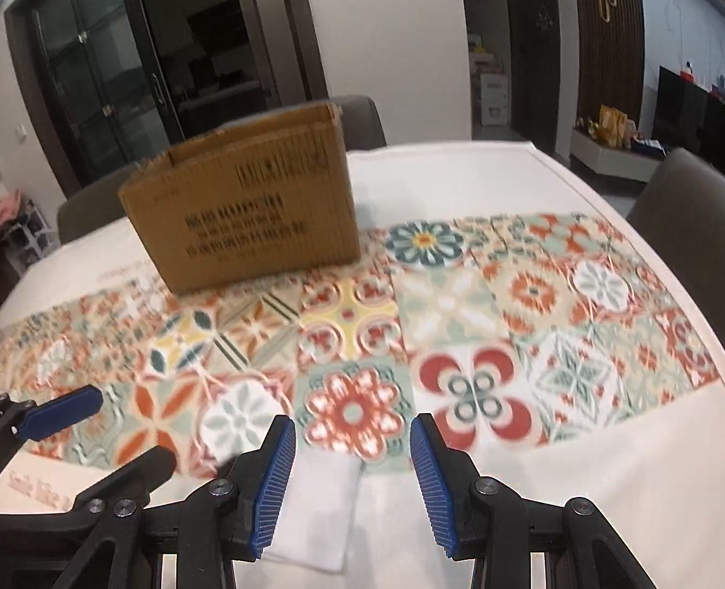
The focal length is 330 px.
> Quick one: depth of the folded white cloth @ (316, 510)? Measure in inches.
approximately 7.1 in
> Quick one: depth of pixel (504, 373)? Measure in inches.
approximately 9.4 in
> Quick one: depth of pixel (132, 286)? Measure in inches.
approximately 16.2 in
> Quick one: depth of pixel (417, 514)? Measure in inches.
approximately 6.8 in
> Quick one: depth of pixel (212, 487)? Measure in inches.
approximately 2.7 in
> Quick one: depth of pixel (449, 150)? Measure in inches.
approximately 23.2 in
